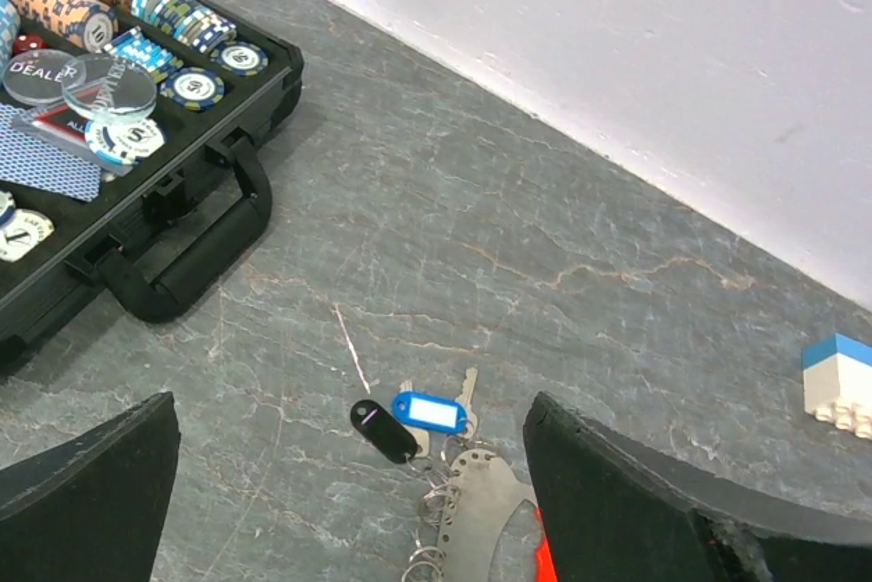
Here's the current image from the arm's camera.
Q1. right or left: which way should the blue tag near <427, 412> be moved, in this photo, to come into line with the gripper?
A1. left

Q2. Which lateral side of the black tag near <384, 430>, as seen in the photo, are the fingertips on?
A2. left

